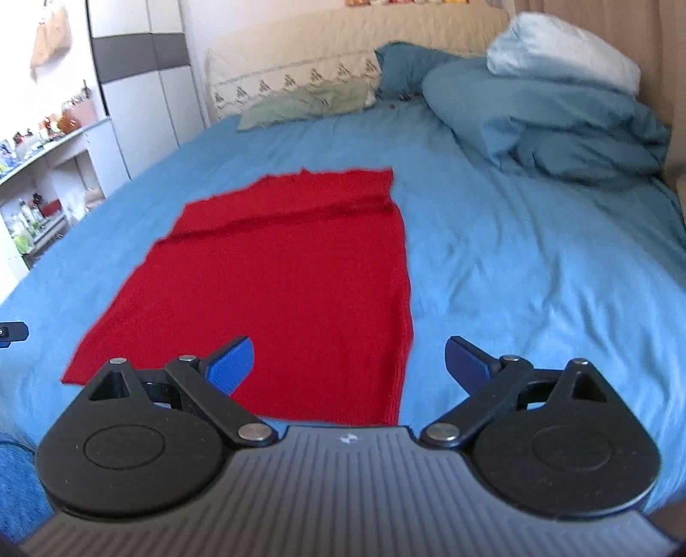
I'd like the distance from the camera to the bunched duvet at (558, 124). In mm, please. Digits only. 501
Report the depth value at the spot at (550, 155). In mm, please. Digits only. 518
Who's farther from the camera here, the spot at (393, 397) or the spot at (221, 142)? spot at (221, 142)
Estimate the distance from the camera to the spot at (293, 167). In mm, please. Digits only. 807
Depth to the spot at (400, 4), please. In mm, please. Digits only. 1237
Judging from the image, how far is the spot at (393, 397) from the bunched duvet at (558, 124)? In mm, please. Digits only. 626
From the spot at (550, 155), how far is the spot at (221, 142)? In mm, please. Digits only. 1346
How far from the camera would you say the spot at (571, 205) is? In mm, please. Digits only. 446
